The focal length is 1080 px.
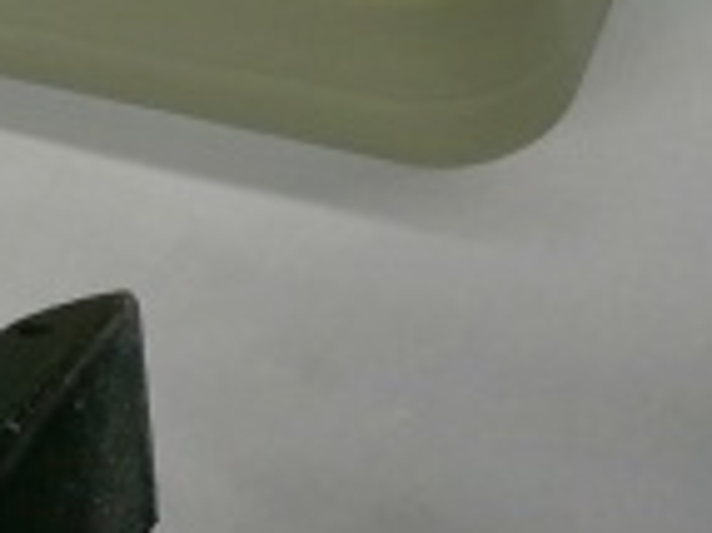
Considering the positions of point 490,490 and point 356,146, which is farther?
point 356,146

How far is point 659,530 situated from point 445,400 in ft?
0.11

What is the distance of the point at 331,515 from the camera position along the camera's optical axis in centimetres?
13.6

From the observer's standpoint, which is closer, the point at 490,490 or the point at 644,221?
the point at 490,490

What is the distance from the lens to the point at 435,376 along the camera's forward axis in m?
0.14

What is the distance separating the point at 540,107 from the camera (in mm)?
163

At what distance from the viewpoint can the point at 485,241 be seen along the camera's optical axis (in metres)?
0.16

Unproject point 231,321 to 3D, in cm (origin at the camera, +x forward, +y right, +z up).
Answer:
(15.7, -1.7, -0.8)

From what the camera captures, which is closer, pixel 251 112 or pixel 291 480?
pixel 291 480

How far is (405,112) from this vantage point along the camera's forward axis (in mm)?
160

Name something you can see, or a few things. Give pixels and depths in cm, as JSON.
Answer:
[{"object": "dish", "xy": [271, 22], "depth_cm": 15.9}]

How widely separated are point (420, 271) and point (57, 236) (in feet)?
0.19

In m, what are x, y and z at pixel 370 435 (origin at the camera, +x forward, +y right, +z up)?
(0.142, 0.002, -0.022)

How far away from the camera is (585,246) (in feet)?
0.50

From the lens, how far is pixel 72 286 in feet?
0.54

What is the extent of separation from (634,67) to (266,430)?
8.4 cm

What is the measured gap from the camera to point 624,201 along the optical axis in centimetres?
15.7

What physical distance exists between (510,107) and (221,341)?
5.4cm
